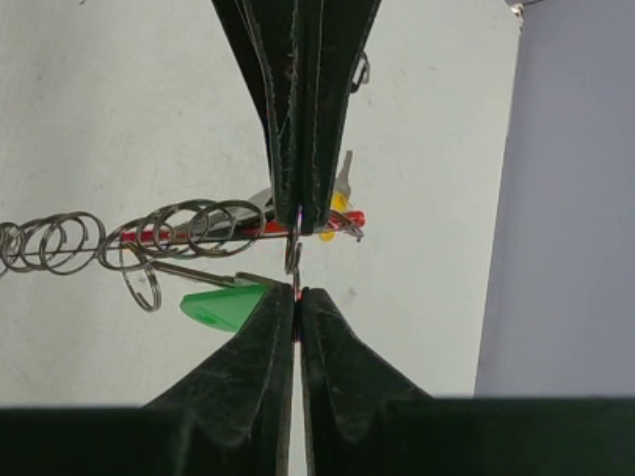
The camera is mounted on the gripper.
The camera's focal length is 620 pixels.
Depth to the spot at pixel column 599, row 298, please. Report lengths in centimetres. 70.0 cm from the camera.
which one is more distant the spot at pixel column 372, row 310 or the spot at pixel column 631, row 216 The spot at pixel column 631, row 216 is deeper.
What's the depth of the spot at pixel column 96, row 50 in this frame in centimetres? Around 39.7 cm.
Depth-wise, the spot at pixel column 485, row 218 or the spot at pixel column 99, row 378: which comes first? The spot at pixel column 99, row 378 is closer.
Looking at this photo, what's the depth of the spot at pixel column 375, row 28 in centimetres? It's about 62.7 cm away.
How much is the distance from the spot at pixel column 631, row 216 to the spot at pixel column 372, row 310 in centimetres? Straight line: 33.5 cm.
